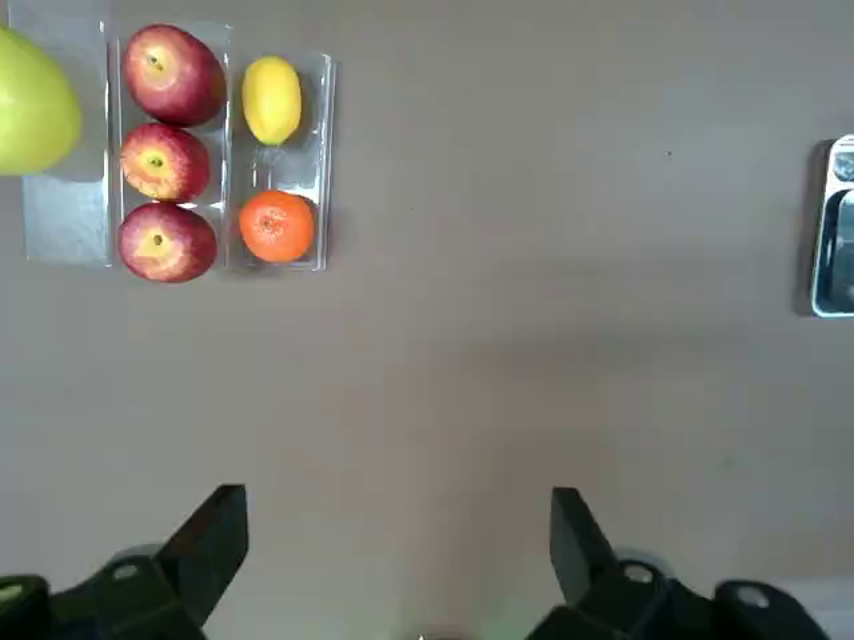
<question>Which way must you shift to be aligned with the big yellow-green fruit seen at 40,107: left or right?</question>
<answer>left</answer>
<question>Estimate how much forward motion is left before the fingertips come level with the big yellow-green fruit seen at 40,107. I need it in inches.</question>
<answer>10</answer>
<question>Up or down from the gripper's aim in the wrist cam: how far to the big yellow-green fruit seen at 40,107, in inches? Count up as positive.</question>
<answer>+7</answer>
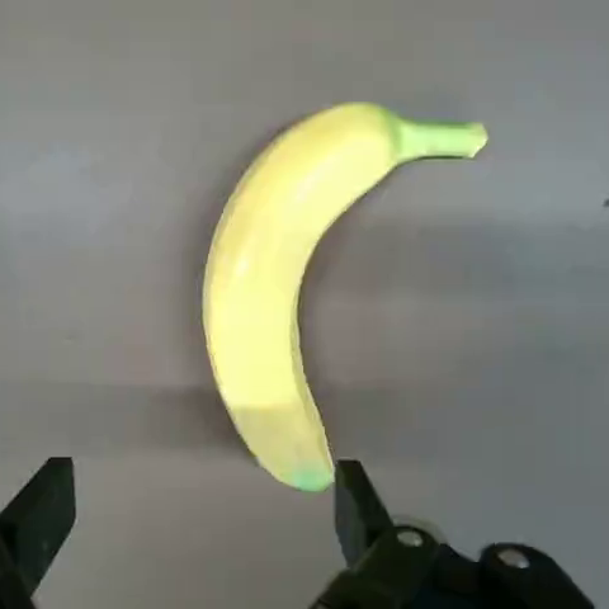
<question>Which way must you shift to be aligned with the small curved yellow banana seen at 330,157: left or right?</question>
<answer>right</answer>
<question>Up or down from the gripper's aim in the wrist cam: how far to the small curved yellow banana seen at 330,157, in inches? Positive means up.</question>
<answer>+4</answer>
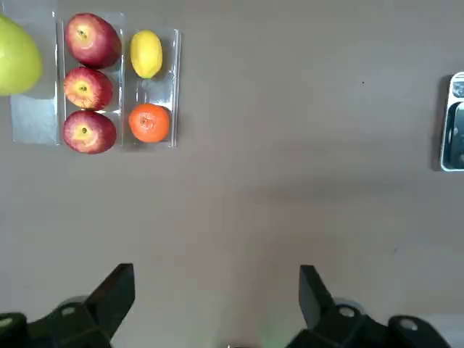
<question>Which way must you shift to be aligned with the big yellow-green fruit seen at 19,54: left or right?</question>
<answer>left</answer>
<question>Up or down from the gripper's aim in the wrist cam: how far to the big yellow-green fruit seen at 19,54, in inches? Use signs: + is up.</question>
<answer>+8</answer>
